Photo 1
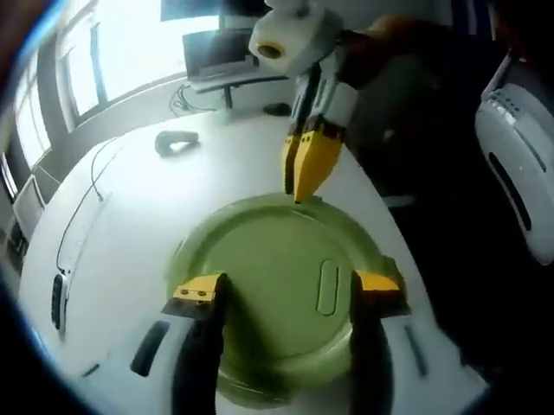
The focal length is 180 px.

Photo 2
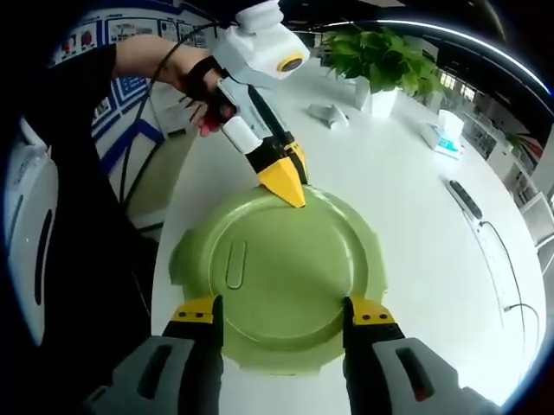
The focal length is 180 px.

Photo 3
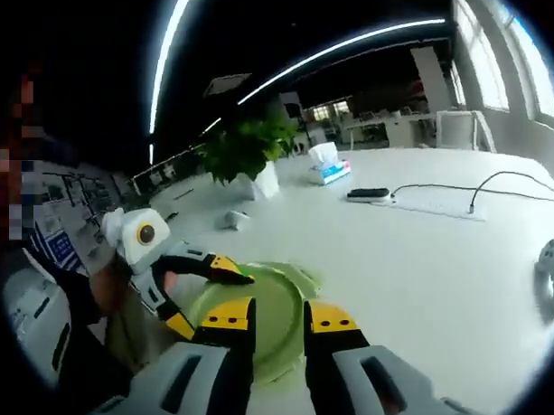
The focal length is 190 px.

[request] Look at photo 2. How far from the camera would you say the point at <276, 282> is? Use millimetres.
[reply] 136
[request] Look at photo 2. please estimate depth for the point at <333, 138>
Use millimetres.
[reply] 383
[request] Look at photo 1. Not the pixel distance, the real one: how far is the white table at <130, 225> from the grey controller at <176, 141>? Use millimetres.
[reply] 261
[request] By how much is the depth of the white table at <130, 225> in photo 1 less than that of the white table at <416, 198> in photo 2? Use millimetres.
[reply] 43
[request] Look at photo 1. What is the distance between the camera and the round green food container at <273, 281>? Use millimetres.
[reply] 121
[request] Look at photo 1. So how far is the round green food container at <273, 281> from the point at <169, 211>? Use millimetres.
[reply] 227
